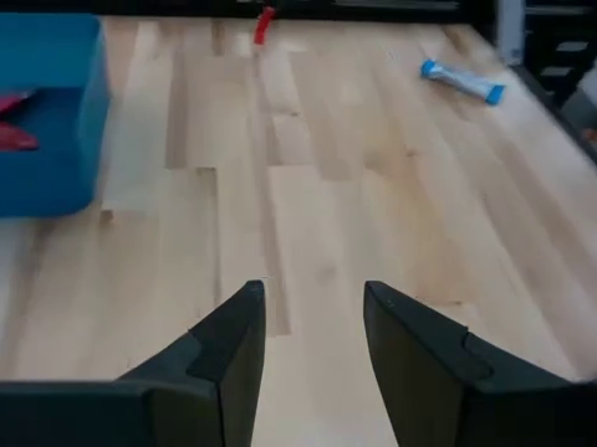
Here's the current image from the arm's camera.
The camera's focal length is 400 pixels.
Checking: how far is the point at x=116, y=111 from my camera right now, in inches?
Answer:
Its depth is about 14.6 inches.
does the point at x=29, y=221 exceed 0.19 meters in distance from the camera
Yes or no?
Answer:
Yes.
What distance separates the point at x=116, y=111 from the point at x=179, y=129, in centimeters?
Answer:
Somewhere around 6.6 centimeters.
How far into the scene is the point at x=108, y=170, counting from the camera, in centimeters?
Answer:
Maybe 32.4 centimeters.
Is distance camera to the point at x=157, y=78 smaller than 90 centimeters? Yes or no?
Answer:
Yes.
